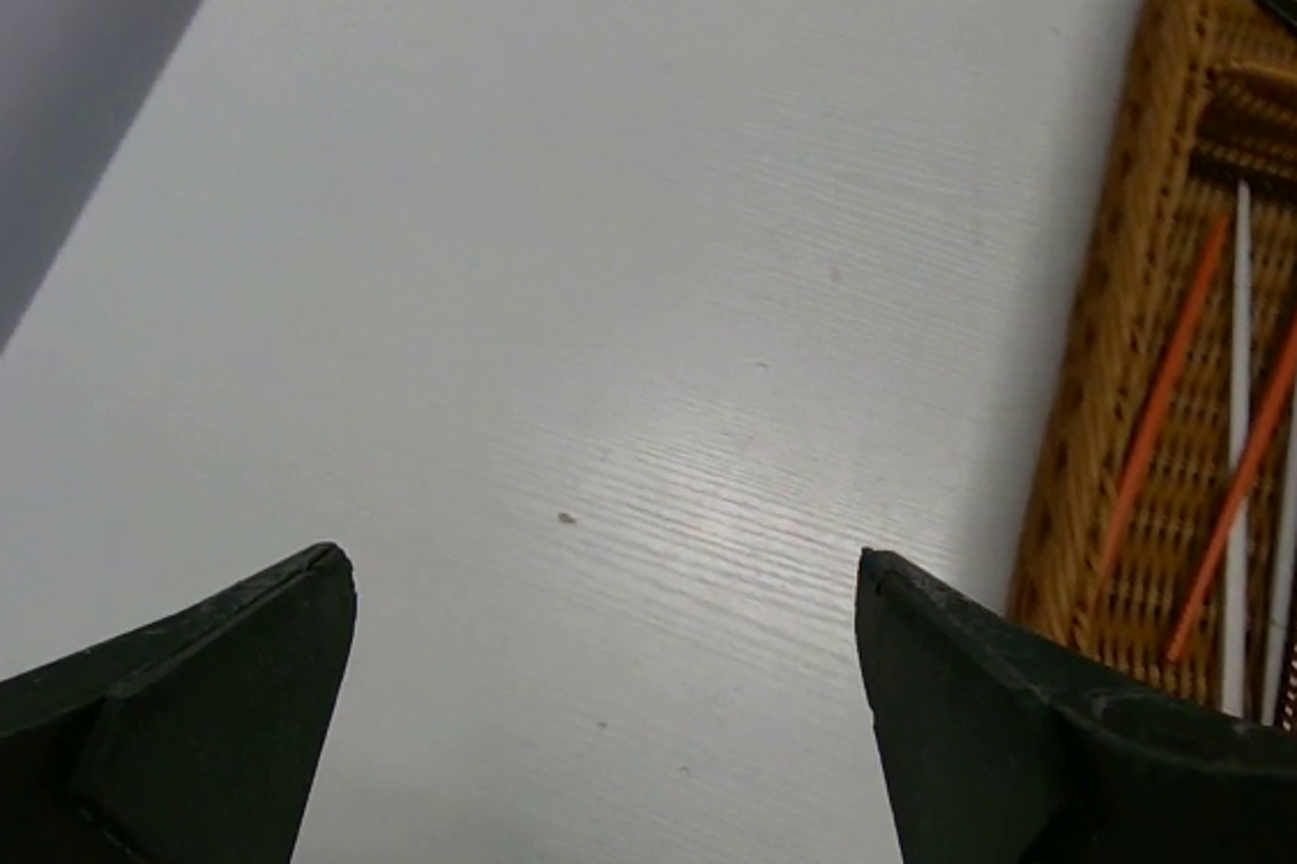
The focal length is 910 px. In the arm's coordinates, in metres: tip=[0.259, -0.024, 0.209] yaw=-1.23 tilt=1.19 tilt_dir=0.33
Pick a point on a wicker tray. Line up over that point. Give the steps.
Wicker tray: at (1226, 102)
Where the gripper would land: (607, 670)
Gap right in the picture ~ 0.239 m
Gap up in the picture ~ 0.212 m
Picture right, in the arm's axes = (cos(yaw), sin(yaw)) = (cos(-1.23), sin(-1.23)) = (0.334, -0.942)
Picture up, in the arm's axes = (-sin(yaw), cos(yaw)) = (0.942, 0.334)
Move = gap right * picture right + gap up * picture up = 0.239 * (0.334, -0.942) + 0.212 * (0.942, 0.334) = (0.280, -0.154) m
New position = tip + move = (0.259, -0.024) + (0.280, -0.154) = (0.539, -0.178) m
Length of the move = sqrt(0.280**2 + (-0.154)**2) = 0.320 m
Lined up before moving (within 0.02 m)? 0.320 >= 0.02, so no
